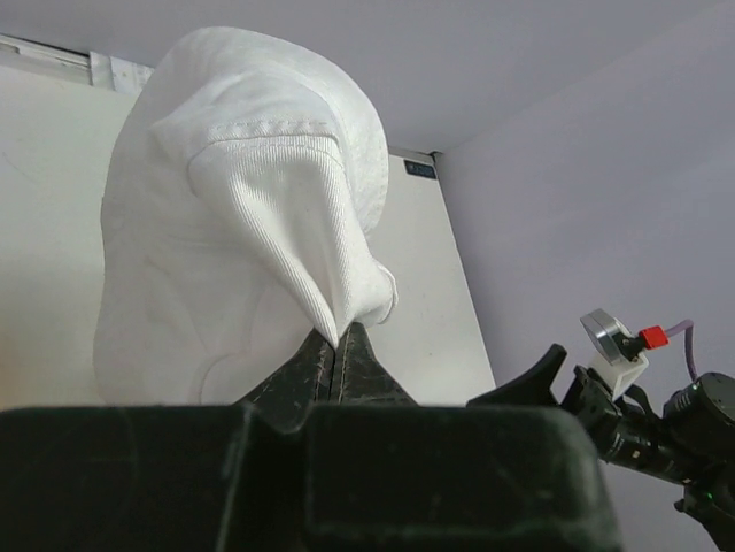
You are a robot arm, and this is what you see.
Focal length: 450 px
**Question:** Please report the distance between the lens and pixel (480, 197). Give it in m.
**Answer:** 1.012 meters or so.

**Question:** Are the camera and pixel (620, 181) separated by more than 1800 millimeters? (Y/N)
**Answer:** N

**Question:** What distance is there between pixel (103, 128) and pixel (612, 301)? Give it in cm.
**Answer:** Roughly 86.1 centimeters in a straight line.

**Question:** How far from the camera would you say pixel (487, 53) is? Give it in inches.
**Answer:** It's roughly 28.6 inches from the lens.

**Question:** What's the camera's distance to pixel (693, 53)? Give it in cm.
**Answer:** Roughly 74.5 centimeters from the viewpoint.

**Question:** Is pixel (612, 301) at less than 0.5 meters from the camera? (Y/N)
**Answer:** N

